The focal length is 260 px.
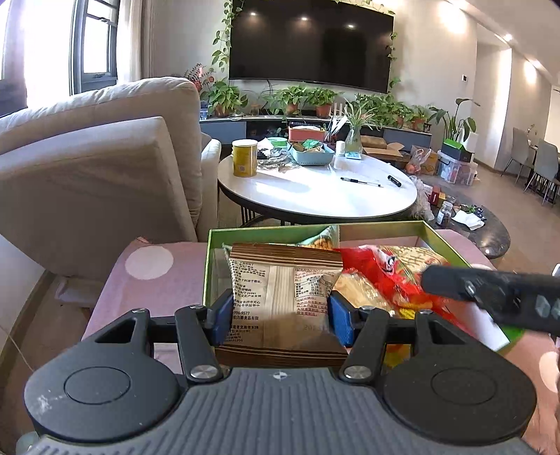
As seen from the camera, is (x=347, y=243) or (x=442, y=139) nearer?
(x=347, y=243)

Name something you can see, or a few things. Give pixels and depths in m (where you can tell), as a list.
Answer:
- dark bar (497, 298)
- grey armchair (97, 168): 0.320 m
- yellow can (244, 158): 0.840 m
- round white table (315, 193): 0.784 m
- green snack box (265, 233): 0.275 m

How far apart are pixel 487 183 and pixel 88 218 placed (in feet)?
12.552

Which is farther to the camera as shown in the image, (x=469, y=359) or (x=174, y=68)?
(x=174, y=68)

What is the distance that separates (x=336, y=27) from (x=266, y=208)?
224.5cm

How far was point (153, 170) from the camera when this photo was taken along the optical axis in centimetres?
35.6

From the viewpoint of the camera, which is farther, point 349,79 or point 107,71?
point 349,79

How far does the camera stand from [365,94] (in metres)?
2.264

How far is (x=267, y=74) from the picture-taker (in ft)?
6.696

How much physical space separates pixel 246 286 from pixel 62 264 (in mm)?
709

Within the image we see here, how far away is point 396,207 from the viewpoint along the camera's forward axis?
73.0 cm

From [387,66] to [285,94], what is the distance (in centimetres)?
114.9

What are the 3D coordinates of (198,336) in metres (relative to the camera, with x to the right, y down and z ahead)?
(-0.027, 0.034, 0.081)

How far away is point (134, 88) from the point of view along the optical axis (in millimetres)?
365

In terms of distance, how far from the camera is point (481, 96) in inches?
99.37

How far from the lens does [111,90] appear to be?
1.169 ft

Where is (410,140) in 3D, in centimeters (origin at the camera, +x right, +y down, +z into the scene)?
(134.8, -97.0, 234.4)

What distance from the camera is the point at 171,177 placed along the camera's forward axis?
0.401 metres
